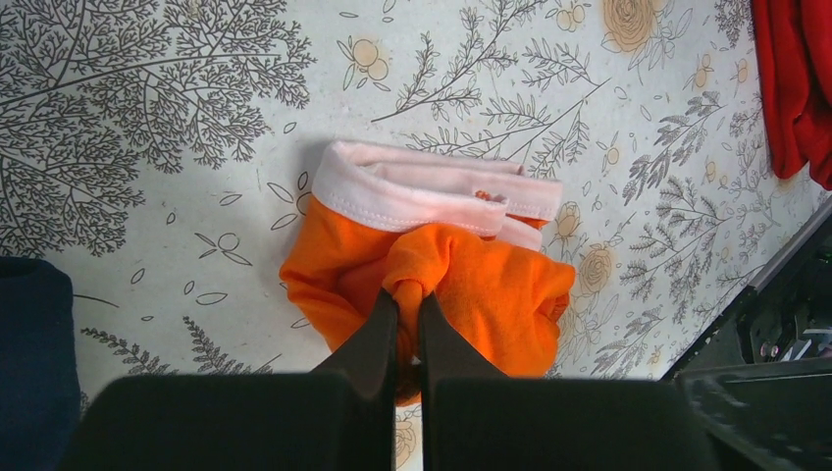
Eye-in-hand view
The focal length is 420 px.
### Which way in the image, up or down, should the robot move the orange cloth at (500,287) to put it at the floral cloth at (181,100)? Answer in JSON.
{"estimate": "up"}

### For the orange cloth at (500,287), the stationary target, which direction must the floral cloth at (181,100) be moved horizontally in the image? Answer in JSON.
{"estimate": "right"}

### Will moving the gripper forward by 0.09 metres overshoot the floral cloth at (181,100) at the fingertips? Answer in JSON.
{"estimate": true}

